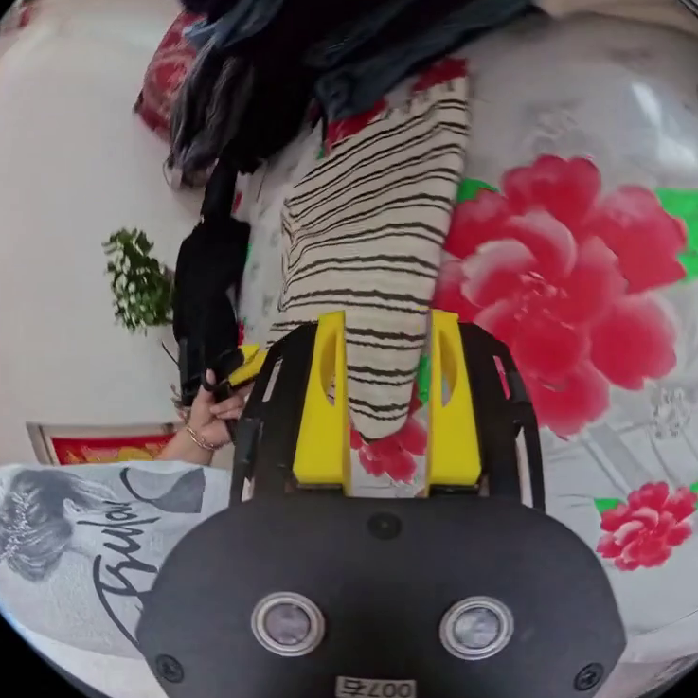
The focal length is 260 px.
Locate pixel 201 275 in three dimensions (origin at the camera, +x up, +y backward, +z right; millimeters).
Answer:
(165, -566, -355)

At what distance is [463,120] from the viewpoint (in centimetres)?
16.2

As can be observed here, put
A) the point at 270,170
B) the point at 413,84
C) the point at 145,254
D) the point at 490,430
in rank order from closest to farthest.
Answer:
the point at 490,430 < the point at 413,84 < the point at 270,170 < the point at 145,254

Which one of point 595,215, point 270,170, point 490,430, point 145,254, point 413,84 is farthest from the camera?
point 145,254

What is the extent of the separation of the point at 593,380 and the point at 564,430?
0.036m

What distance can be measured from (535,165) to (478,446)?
0.632 ft

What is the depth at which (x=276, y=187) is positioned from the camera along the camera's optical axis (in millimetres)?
474

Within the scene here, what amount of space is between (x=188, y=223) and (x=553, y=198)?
1.405 m

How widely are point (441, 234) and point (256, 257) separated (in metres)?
0.452

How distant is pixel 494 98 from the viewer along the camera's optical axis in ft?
0.454

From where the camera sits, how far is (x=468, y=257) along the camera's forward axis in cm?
17.8

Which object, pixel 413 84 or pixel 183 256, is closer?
pixel 413 84

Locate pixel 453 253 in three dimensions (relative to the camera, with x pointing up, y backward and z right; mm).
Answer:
(74, -188, 81)

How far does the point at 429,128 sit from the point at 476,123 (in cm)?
4.9

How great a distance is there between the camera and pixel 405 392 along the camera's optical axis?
0.714 feet

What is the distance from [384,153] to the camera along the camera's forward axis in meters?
0.233

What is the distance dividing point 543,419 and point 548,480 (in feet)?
0.144

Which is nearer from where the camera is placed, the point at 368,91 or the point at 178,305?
the point at 368,91

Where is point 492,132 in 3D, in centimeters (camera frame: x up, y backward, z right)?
(17.5, -14.8, 11.3)

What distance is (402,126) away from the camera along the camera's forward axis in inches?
8.43

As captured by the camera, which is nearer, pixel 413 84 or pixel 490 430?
pixel 490 430

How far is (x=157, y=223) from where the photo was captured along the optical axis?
98.2cm

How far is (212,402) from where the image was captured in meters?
0.370
